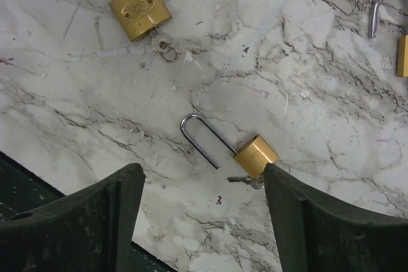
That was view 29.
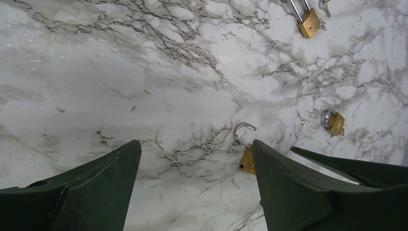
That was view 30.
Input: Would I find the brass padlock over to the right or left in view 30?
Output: right
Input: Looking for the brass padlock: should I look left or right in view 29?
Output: left
